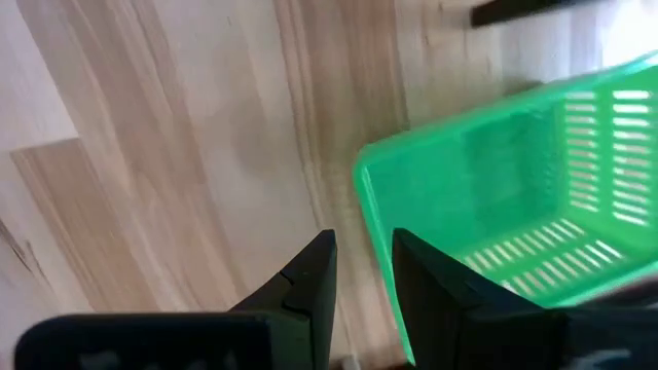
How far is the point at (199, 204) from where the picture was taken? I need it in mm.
181 mm
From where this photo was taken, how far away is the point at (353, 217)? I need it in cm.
20.1 cm
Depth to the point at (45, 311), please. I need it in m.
0.183 m
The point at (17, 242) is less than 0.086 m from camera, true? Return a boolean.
false
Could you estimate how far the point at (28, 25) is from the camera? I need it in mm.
144 mm
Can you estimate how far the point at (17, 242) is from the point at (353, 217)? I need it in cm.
17.7 cm
